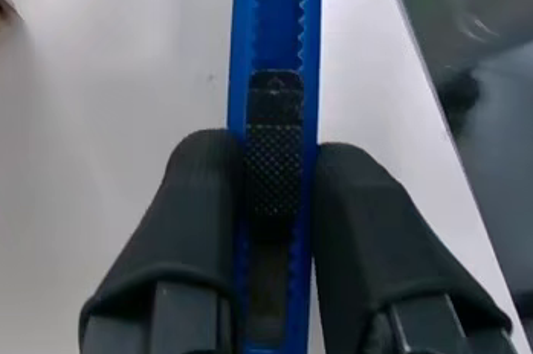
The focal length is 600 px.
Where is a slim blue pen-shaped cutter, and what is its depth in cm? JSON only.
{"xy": [272, 92], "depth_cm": 9.3}
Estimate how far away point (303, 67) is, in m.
0.10
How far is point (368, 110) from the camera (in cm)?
13.0
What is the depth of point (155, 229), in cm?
6.8
